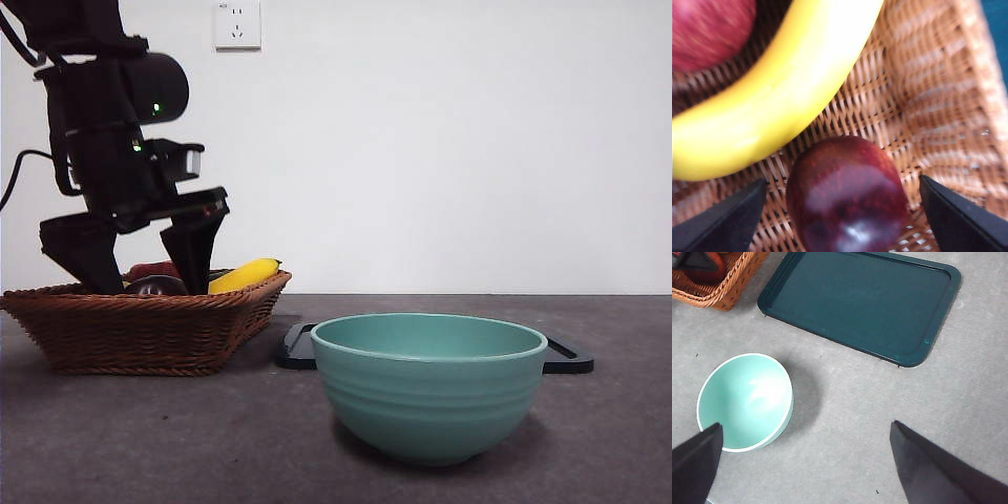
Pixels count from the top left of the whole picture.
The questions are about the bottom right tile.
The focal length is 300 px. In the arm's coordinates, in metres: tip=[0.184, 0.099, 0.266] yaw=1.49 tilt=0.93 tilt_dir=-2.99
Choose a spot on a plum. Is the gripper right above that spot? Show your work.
Plum: pixel (709, 275)
Where the gripper would land: (870, 495)
Offset right in the picture ≈ -0.221 m
Offset up in the picture ≈ 0.327 m
Picture right, in the arm's axes = (cos(yaw), sin(yaw)) = (cos(1.49), sin(1.49)) = (0.081, 0.997)
Picture up, in the arm's axes = (-sin(yaw), cos(yaw)) = (-0.997, 0.081)
Move = offset right * picture right + offset up * picture up = -0.221 * (0.081, 0.997) + 0.327 * (-0.997, 0.081) = (-0.344, -0.194) m
Target = tip + move = (0.184, 0.099) + (-0.344, -0.194) = (-0.160, -0.095) m
Length of the move = sqrt((-0.344)^2 + (-0.194)^2) = 0.395 m
Lined up (within 0.02 m)? 0.395 >= 0.02, so no
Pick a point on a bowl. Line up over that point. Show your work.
Bowl: pixel (746, 399)
Where the gripper would land: (870, 495)
Offset right in the picture ≈ -0.153 m
Offset up in the picture ≈ 0.119 m
Picture right, in the arm's axes = (cos(yaw), sin(yaw)) = (cos(1.49), sin(1.49)) = (0.081, 0.997)
Picture up, in the arm's axes = (-sin(yaw), cos(yaw)) = (-0.997, 0.081)
Move = offset right * picture right + offset up * picture up = -0.153 * (0.081, 0.997) + 0.119 * (-0.997, 0.081) = (-0.131, -0.143) m
Target = tip + move = (0.184, 0.099) + (-0.131, -0.143) = (0.053, -0.044) m
Length of the move = sqrt((-0.131)^2 + (-0.143)^2) = 0.194 m
Already lined up (within 0.02 m)? 0.194 >= 0.02, so no
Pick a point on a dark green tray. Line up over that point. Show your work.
Dark green tray: pixel (861, 296)
Where the gripper would land: (870, 495)
Offset right in the picture ≈ 0.015 m (measured parallel to the ground, though from here the point appears left of the landing spot)
Offset up in the picture ≈ 0.261 m
Picture right, in the arm's axes = (cos(yaw), sin(yaw)) = (cos(1.49), sin(1.49)) = (0.081, 0.997)
Picture up, in the arm's axes = (-sin(yaw), cos(yaw)) = (-0.997, 0.081)
Move = offset right * picture right + offset up * picture up = 0.015 * (0.081, 0.997) + 0.261 * (-0.997, 0.081) = (-0.259, 0.036) m
Target = tip + move = (0.184, 0.099) + (-0.259, 0.036) = (-0.075, 0.135) m
Length of the move = sqrt((-0.259)^2 + 0.036^2) = 0.261 m
Already lined up (within 0.02 m)? 0.261 >= 0.02, so no
